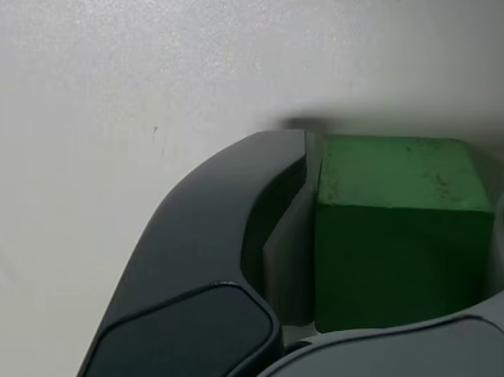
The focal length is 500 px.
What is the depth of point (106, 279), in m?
0.18
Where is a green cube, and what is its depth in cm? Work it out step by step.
Position in the image: (406, 216)
Edges: (315, 234), (490, 234)
Size in the image = 490 - 315 = 175 px
Actual size ≈ 3.7 cm
Distance = focal length · actual size / size in the image = 500 · 3.7 / 175 = 10.6 cm
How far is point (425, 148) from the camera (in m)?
0.13
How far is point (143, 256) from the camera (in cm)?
8.4
